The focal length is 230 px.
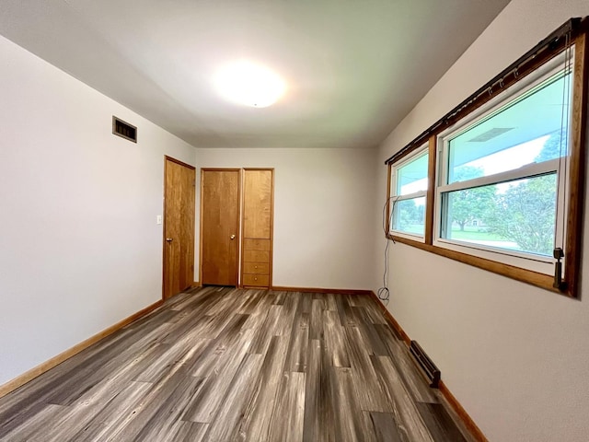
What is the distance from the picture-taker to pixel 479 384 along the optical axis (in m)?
1.38

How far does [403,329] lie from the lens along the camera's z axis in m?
2.56

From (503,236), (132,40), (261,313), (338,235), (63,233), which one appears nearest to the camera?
(503,236)

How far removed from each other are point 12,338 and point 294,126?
10.6ft

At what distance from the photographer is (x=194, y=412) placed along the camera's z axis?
1527 mm

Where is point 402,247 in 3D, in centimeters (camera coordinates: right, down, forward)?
(126, 31, 271)

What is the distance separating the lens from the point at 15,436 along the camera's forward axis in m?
1.34

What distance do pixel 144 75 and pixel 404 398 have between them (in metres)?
3.28

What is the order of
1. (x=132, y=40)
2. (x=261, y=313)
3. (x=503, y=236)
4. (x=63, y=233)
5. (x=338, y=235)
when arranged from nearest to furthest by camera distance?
(x=503, y=236) → (x=132, y=40) → (x=63, y=233) → (x=261, y=313) → (x=338, y=235)

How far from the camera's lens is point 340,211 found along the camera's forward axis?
13.5ft

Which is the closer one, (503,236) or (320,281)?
(503,236)

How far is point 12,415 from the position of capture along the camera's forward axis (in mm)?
1472

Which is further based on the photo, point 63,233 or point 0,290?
point 63,233

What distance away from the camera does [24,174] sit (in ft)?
5.69

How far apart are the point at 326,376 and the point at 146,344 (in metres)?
1.78

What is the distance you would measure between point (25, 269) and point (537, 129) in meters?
3.37

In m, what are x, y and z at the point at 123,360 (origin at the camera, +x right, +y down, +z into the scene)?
(-1.51, 1.24, 2.07)

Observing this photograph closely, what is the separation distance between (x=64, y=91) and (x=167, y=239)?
80.2 inches

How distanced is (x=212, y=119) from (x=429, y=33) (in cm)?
236

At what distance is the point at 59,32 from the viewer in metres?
1.54

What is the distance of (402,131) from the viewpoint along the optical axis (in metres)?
2.82

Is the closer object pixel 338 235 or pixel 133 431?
pixel 133 431

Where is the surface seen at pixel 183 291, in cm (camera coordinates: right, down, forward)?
(-189, 120, 398)
